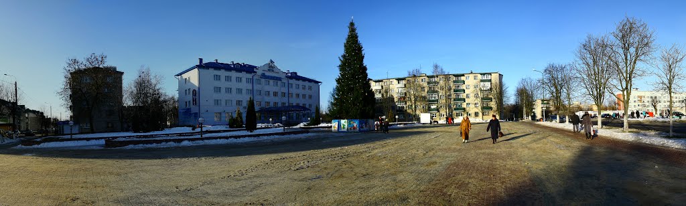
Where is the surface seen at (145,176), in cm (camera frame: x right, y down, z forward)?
(-495, 184, 895)

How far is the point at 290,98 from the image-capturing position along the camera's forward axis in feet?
252

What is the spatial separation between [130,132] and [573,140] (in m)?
39.3

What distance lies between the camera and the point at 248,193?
6.57 m

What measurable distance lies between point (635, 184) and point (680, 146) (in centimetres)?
1019

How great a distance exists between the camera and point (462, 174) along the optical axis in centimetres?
786

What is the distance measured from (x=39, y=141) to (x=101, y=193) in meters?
22.5

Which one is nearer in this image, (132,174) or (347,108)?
(132,174)

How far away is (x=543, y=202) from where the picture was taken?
535cm

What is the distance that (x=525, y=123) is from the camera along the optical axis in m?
52.4

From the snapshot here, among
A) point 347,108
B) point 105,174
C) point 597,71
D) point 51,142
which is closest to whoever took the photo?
point 105,174

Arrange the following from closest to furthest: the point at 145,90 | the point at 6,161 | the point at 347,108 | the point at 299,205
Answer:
1. the point at 299,205
2. the point at 6,161
3. the point at 347,108
4. the point at 145,90

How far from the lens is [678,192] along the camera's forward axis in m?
5.71

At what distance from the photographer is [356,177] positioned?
26.3ft

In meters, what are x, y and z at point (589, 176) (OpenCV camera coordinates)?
(5.18, 1.54, 7.49)

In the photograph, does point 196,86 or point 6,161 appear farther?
point 196,86

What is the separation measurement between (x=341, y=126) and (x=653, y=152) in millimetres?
24741

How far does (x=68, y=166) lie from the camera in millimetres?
11039

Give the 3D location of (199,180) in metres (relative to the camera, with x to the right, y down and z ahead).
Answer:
(-3.28, 1.77, 8.19)

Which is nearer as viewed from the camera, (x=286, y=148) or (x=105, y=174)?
(x=105, y=174)

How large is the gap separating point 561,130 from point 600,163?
78.7 feet

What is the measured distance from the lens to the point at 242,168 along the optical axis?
10070 millimetres

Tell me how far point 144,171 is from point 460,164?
8600 millimetres
